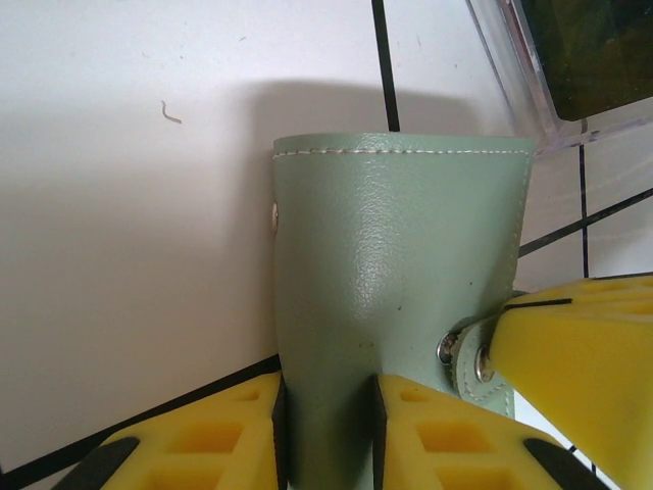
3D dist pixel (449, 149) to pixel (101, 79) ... 68 millimeters
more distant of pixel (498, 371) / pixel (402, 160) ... Pixel (498, 371)
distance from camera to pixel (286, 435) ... 87 millimeters
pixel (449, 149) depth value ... 86 millimeters
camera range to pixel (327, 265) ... 76 millimeters
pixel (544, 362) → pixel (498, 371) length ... 14 millimeters
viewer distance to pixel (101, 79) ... 70 millimeters
